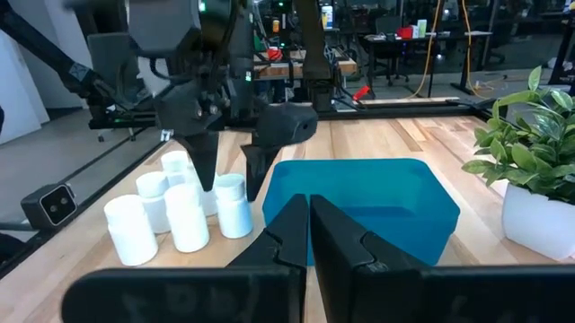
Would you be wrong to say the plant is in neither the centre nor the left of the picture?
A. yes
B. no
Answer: B
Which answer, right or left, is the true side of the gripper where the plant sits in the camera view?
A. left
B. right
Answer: B
